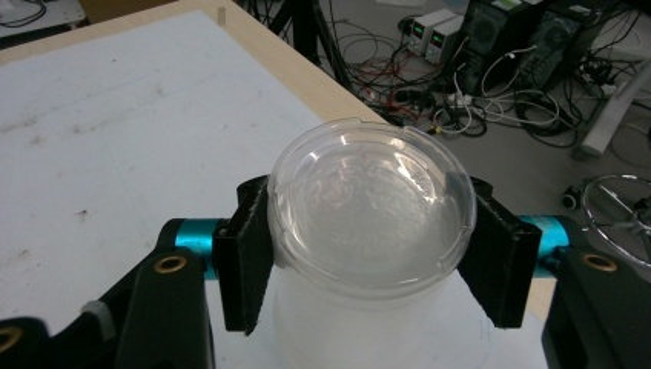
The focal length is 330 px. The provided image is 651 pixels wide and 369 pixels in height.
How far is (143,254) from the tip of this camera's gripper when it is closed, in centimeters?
23.2

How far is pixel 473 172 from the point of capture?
119.8cm

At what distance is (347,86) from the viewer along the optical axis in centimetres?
139.7

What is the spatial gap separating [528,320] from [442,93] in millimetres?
1307

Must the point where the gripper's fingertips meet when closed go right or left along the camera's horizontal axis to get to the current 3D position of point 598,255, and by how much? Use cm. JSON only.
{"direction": "right", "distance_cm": 4.7}

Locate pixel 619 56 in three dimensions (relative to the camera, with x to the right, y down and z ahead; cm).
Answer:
(140.4, -61.0, 158.4)

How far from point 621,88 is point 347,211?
1766 millimetres

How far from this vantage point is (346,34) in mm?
1753

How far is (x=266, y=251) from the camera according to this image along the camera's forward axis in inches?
3.57

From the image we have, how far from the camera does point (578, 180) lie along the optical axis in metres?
1.172

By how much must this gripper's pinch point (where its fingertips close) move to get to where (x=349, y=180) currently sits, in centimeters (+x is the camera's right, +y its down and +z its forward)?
(-0.2, -0.7, -1.8)

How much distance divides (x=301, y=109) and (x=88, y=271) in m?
0.254

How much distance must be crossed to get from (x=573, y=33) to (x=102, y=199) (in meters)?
1.474

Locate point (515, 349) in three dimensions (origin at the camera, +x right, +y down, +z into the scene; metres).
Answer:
(0.133, 0.117, 0.233)

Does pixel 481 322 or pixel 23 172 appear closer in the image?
pixel 481 322

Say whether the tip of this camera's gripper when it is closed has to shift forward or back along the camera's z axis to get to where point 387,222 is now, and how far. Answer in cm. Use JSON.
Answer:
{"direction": "back", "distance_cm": 2.5}

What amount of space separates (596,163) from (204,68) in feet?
4.596

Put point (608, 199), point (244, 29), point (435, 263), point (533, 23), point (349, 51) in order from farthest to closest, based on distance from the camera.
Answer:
1. point (349, 51)
2. point (533, 23)
3. point (608, 199)
4. point (244, 29)
5. point (435, 263)

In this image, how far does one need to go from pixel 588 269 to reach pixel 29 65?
59.7 cm

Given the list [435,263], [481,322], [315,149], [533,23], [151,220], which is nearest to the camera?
[435,263]

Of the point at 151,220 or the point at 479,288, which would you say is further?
the point at 151,220

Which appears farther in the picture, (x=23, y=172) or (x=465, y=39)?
(x=465, y=39)

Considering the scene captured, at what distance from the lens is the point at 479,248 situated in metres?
0.088

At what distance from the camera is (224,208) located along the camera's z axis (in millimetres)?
302

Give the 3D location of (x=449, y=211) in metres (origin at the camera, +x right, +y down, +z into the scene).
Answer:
(0.033, 0.007, 0.088)

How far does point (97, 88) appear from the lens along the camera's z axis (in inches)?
15.98

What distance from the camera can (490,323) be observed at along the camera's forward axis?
0.243 meters
